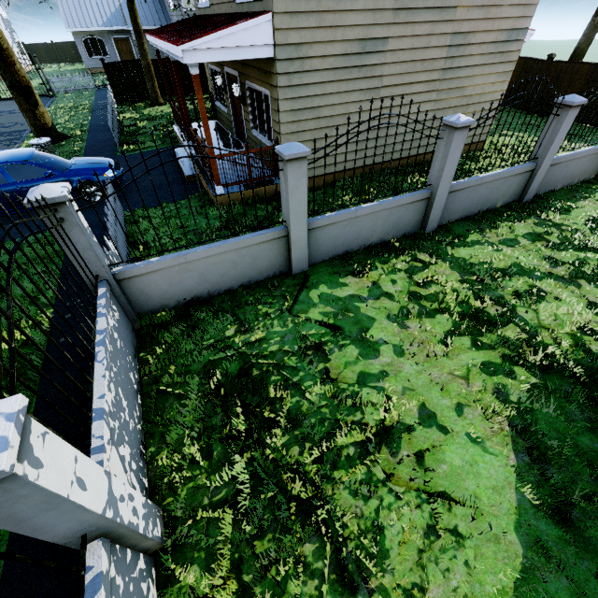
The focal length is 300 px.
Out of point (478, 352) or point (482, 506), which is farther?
point (478, 352)

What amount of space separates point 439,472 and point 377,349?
1.76 meters

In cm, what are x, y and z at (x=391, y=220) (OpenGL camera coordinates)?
(202, 169, -649)

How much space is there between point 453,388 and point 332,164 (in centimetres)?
711

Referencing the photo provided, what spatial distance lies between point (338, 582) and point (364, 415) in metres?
1.67

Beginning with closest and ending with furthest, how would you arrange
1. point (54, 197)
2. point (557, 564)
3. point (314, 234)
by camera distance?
point (557, 564)
point (54, 197)
point (314, 234)

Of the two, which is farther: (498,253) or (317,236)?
(498,253)

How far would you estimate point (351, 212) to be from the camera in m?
5.84

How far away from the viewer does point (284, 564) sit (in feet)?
9.59

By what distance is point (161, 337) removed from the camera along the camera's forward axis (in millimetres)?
5094

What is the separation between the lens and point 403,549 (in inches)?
116

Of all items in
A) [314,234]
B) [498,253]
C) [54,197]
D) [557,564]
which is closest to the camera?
[557,564]

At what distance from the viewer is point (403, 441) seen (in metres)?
3.65

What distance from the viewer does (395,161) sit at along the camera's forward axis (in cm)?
975

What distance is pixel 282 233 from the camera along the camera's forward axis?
5.46m

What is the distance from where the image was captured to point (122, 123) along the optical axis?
1538 centimetres

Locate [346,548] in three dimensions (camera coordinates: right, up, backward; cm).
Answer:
(47, -248, -298)

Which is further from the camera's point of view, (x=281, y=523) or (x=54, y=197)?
(x=54, y=197)

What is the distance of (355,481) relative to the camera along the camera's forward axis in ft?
11.1

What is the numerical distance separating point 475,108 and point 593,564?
37.8 ft

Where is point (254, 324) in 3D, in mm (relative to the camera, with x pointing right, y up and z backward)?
(-765, -443, -5156)

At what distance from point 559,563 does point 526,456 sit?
97 cm

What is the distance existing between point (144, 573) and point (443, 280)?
5.92 meters
